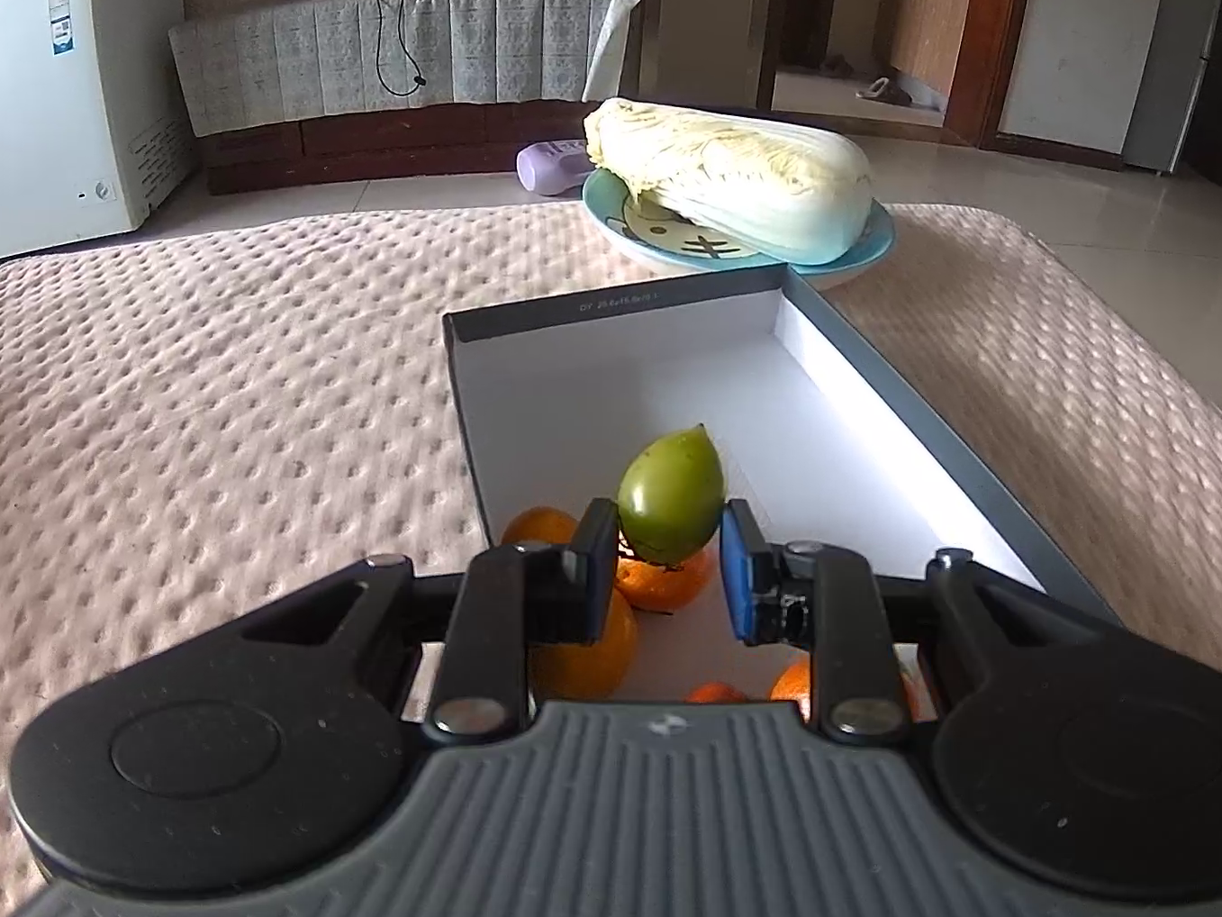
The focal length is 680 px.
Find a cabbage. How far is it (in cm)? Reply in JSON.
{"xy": [735, 177], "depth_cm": 39.0}
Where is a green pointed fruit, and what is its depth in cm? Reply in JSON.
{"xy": [672, 495], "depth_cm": 14.4}
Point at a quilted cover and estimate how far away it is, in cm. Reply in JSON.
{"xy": [185, 371], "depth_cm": 29.6}
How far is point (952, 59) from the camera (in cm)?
261.4
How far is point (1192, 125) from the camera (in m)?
2.66
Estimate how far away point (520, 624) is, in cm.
7.8
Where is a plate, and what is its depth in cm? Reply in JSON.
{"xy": [880, 237], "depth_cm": 41.1}
